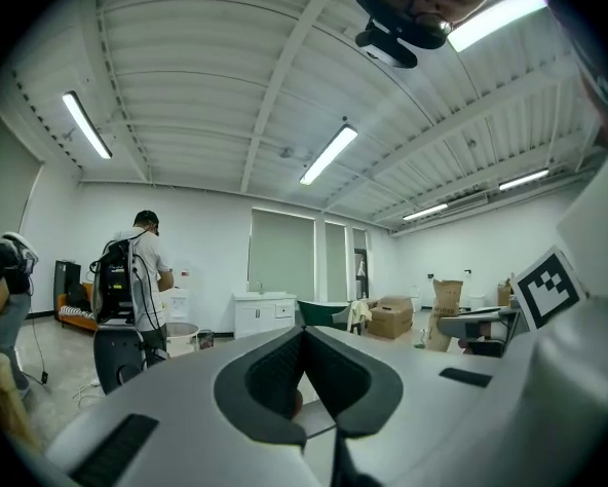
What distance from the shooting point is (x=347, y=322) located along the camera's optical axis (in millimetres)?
1682

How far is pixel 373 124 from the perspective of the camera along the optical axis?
1.516 metres

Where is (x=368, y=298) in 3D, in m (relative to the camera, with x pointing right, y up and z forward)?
(1.748, -1.493, 3.870)

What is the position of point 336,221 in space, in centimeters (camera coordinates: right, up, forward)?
(82.6, 57.0, 388.8)

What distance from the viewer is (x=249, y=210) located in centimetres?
289.5

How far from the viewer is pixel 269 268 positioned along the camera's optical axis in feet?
9.554

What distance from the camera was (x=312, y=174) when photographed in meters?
2.056

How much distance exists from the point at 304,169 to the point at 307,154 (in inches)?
25.34

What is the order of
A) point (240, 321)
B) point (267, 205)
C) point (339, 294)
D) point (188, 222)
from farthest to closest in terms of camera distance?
point (339, 294) → point (267, 205) → point (188, 222) → point (240, 321)

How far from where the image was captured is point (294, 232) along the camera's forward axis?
3.334 m

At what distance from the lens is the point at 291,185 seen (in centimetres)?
285.3

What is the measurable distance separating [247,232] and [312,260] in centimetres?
152.9

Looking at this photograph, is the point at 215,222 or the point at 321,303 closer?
the point at 215,222

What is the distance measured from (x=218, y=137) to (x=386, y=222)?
445.9 centimetres

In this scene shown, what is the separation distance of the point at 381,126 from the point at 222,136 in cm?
199.7

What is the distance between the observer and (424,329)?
7.028 feet

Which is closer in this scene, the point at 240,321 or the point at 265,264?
the point at 240,321

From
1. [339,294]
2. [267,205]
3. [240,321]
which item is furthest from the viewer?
[339,294]

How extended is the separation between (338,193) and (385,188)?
935 mm

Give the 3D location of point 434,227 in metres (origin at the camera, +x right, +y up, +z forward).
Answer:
(3.616, 0.472, 3.509)

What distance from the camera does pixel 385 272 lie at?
4231 millimetres

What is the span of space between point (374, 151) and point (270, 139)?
4.750 ft

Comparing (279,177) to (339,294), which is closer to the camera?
(279,177)
